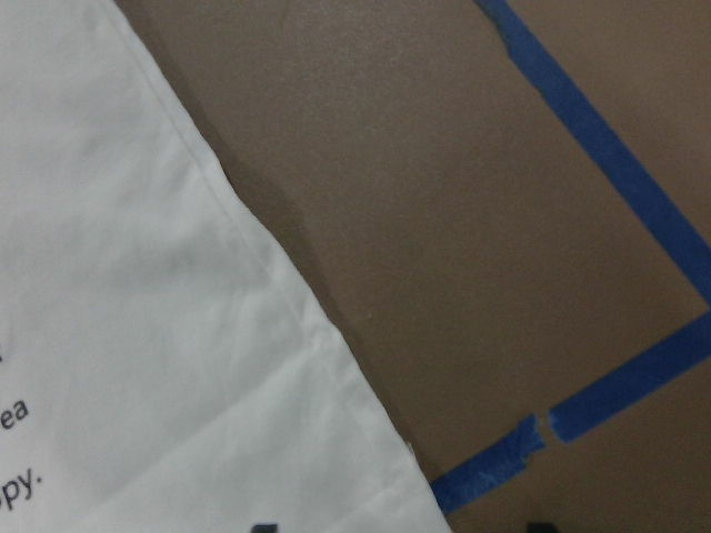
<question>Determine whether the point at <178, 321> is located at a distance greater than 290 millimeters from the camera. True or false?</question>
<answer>False</answer>
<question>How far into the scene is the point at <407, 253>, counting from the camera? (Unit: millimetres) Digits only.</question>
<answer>160</answer>
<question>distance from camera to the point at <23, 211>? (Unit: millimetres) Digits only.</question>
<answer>189</answer>
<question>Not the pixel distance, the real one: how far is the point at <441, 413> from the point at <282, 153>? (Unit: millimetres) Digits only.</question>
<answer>98</answer>
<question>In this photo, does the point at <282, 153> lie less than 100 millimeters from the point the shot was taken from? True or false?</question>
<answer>False</answer>
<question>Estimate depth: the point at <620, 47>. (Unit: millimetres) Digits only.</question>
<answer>156</answer>
